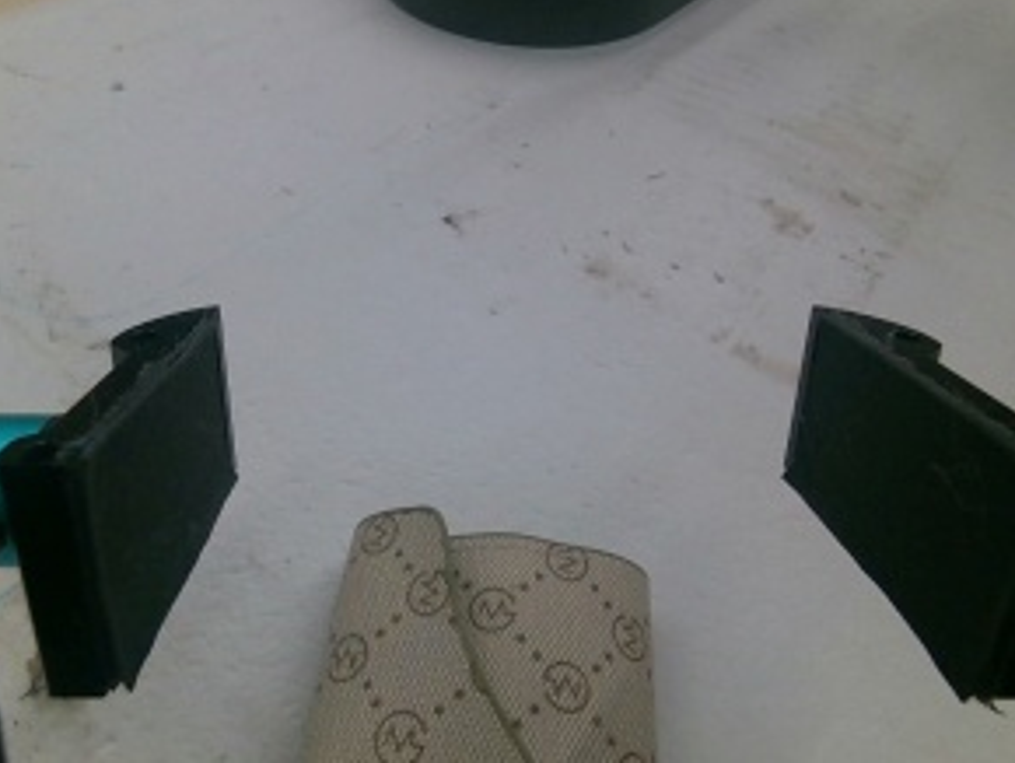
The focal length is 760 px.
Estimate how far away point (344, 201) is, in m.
0.260
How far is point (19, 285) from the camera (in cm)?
22.7
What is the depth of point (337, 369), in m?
0.209
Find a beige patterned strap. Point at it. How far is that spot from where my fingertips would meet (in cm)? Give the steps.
Where the fingertips would meet: pixel (509, 393), depth ≈ 11.4 cm
Beige patterned strap: pixel (488, 666), depth ≈ 13.0 cm
Ahead = object depth - fingertip depth = 13.0 - 11.4 = 1.6 cm
Right of the fingertips ≈ -0.2 cm
Down from the fingertips ≈ 4.8 cm
Distance = sqrt(ahead^2 + right^2 + down^2) = sqrt(1.6^2 + (-0.2)^2 + 4.8^2) = 5.1 cm
